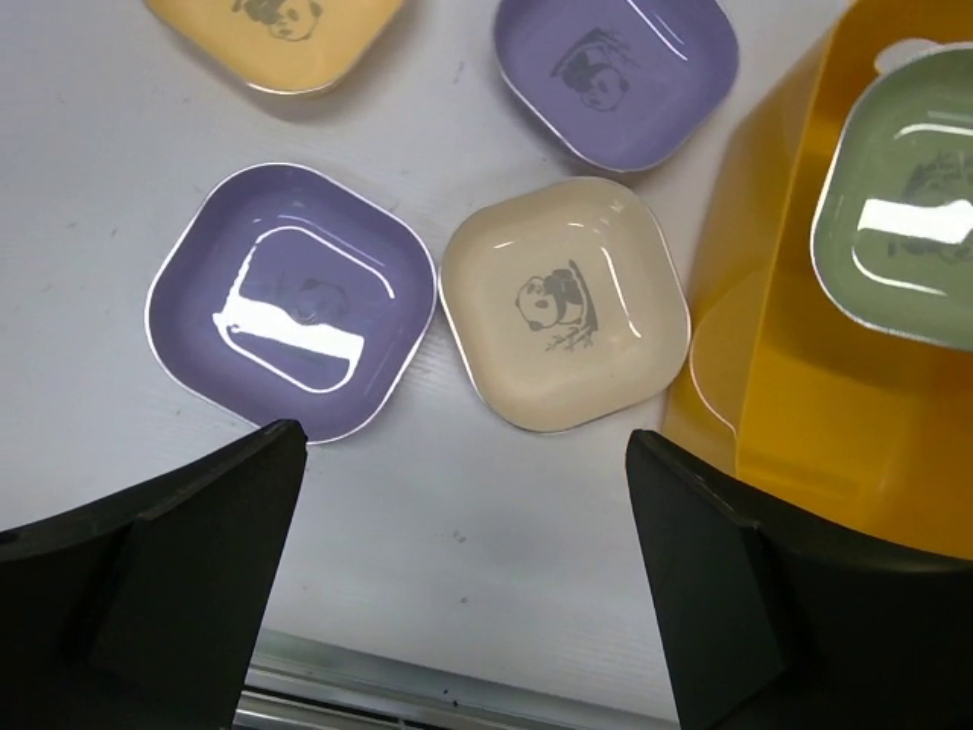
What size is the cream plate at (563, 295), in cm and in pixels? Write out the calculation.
Physical size ≈ 14.8 cm
Edges: (526, 195), (604, 414)
Apparent size = √((604 − 526)² + (414 − 195)²) = 232 px
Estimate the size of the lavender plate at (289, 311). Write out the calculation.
Physical size ≈ 14.1 cm
Edges: (181, 239), (404, 367)
Apparent size = √((404 − 181)² + (367 − 239)²) = 257 px
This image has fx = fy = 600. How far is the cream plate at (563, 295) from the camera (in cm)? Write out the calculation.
Distance from the camera = focal length × physical size / apparent size = 600 × 14.8 / 232 = 38.3 cm
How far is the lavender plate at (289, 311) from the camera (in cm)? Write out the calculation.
Distance from the camera = focal length × physical size / apparent size = 600 × 14.1 / 257 = 32.9 cm
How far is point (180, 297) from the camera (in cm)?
34.0
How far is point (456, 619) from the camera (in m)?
0.374
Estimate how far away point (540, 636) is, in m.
0.381
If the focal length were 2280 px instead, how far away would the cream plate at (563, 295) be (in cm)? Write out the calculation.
Distance from the camera = focal length × physical size / apparent size = 2280 × 14.8 / 232 = 145.4 cm
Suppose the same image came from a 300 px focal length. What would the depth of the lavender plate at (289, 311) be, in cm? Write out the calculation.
Distance from the camera = focal length × physical size / apparent size = 300 × 14.1 / 257 = 16.5 cm
